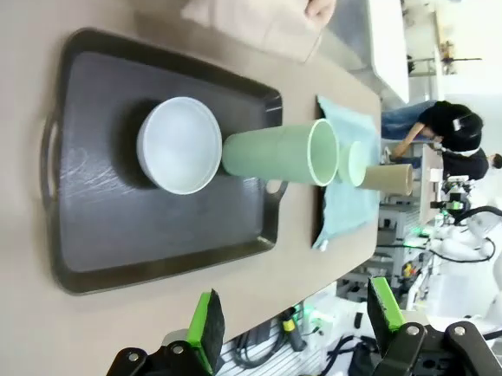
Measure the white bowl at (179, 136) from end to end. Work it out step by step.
Actual size ≈ 12.6 cm
Endpoints: (179, 97), (179, 194)
Size in pixels = 194 - 97 = 97 px
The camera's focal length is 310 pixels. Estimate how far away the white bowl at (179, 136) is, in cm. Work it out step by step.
Depth = focal length · actual size / size in pixels = 310 · 12.6 / 97 = 40.3 cm
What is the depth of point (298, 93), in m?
0.777
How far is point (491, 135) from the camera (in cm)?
434.3
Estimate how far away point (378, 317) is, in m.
0.116
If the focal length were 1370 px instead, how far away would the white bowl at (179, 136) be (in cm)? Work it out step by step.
Depth = focal length · actual size / size in pixels = 1370 · 12.6 / 97 = 178.0 cm
